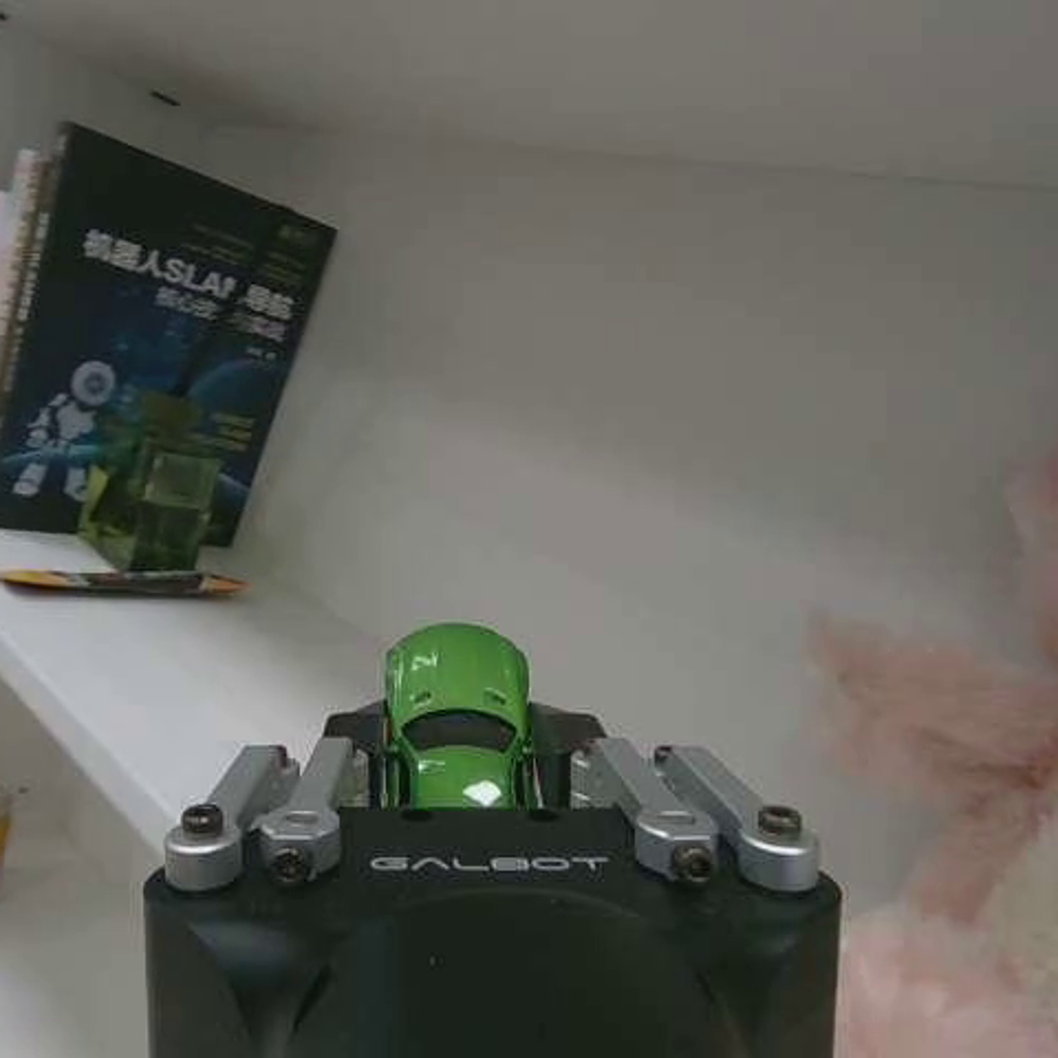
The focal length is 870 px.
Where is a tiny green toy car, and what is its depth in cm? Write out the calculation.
Position in the image: (455, 677)
Edges: (386, 716), (527, 716)
Size in pixels = 527 - 386 = 141 px
Actual size: about 3.3 cm
Distance = focal length * actual size / size in pixels = 870 * 3.3 / 141 = 20.4 cm
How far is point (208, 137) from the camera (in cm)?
73.5
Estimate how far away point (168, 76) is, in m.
0.617
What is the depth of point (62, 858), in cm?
79.5
